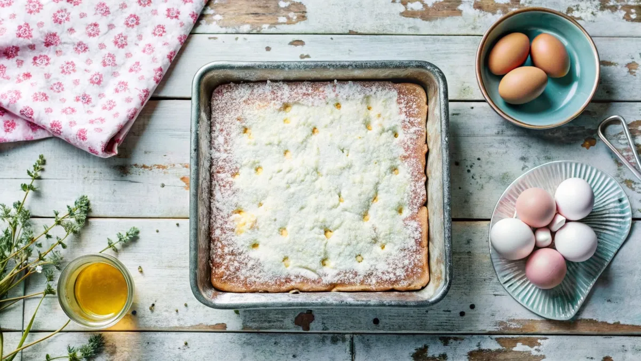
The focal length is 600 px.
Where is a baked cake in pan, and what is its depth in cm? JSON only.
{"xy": [318, 187], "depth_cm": 60.0}
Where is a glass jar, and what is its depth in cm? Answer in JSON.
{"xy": [71, 296], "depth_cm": 60.0}
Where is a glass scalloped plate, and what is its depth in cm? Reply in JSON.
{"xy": [578, 273], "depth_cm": 63.5}
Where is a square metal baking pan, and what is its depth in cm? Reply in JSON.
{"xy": [322, 73], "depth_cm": 60.2}
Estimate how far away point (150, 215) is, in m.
0.648
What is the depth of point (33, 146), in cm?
65.2
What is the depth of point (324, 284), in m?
0.596
